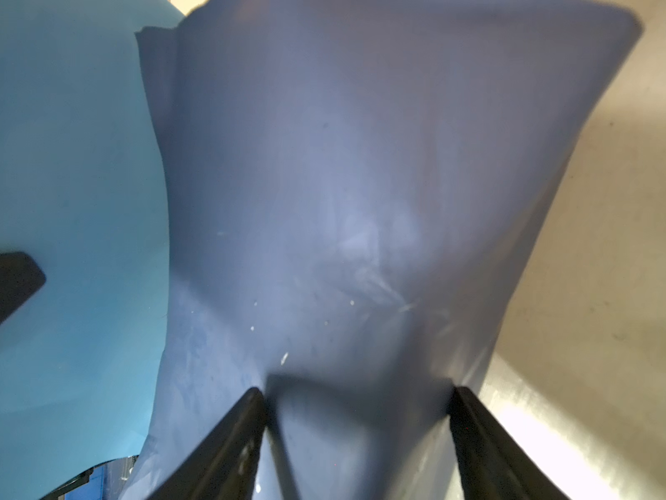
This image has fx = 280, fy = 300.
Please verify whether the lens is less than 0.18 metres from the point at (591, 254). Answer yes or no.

Yes

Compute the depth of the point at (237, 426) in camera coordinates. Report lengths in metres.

0.077 metres

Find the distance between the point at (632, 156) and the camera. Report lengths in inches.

3.1 inches

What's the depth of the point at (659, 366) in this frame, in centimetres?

7.4 centimetres

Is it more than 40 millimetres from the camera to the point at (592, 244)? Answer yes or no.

Yes

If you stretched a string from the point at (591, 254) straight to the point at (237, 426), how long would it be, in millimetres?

119 millimetres

